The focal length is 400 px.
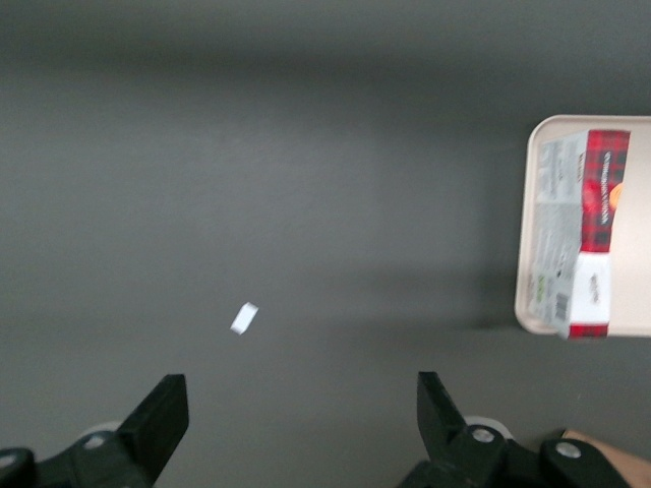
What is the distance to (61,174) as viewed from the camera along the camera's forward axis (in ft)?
1.626

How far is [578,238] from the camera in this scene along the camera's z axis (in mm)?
390

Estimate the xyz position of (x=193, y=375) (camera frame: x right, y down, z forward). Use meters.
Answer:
(-0.179, 0.168, 0.522)

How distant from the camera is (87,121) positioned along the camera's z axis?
487mm

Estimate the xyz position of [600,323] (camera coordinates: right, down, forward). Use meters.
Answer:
(0.270, 0.074, 0.389)

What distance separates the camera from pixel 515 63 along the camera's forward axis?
0.467 m

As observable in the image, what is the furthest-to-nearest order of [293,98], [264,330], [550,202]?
[264,330] > [293,98] > [550,202]

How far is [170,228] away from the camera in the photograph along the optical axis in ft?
1.641

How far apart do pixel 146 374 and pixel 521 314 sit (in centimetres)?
49.5

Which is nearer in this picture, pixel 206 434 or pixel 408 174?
pixel 408 174

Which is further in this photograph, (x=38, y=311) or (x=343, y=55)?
(x=38, y=311)

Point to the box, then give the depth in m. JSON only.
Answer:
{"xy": [591, 223], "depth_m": 0.382}

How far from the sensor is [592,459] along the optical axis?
92 millimetres

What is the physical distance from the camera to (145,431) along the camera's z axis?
0.116 m

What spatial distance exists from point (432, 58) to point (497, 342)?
362 millimetres

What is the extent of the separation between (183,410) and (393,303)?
1.257 feet

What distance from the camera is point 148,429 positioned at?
116mm

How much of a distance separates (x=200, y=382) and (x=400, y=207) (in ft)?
1.139
